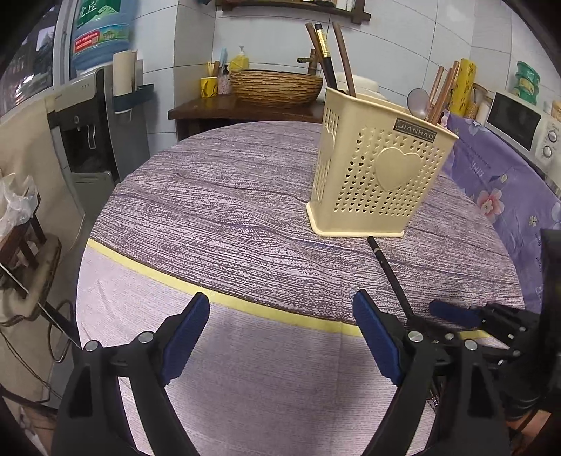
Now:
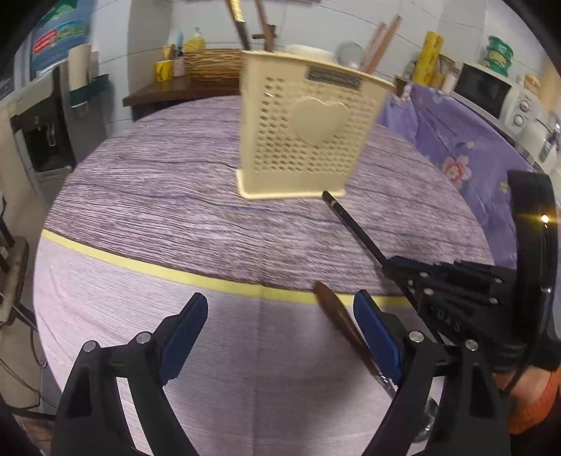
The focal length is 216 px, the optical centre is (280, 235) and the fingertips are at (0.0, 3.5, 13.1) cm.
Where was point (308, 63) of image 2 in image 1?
[397, 114]
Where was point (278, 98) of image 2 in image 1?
[367, 145]
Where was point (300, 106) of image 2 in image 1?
[384, 154]
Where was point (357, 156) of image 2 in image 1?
[419, 200]
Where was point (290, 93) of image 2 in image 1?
[377, 142]
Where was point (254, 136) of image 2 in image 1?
[340, 179]
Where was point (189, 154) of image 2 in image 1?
[254, 181]
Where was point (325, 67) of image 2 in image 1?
[409, 120]
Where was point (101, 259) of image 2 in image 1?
[167, 283]
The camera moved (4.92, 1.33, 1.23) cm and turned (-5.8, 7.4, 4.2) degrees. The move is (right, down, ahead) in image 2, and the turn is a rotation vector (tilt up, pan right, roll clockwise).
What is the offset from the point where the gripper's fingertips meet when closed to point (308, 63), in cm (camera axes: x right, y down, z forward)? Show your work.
In image 1: (397, 114)
Lens distortion: too large to triangulate
Depth by eye ≈ 12.7 cm
Right of the camera ≈ 2.2 cm
Down from the camera ≈ -13.4 cm
From the fingertips = (right, down, depth) − fingertips = (2.2, -13.4, 12.7) − (0.0, 3.5, 13.1) = (2.2, -16.9, -0.4) cm
Would closing now pinch that exact spot? no
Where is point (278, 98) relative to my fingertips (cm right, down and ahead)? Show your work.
In image 1: (367, 145)
Lens distortion: too large to triangulate
Depth by eye ≈ 15.1 cm
Right of the camera ≈ -0.2 cm
Down from the camera ≈ -11.2 cm
From the fingertips = (right, down, depth) − fingertips = (-0.2, -11.2, 15.1) − (0.0, 3.5, 13.1) = (-0.2, -14.7, 2.0) cm
Would closing now pinch that exact spot? no
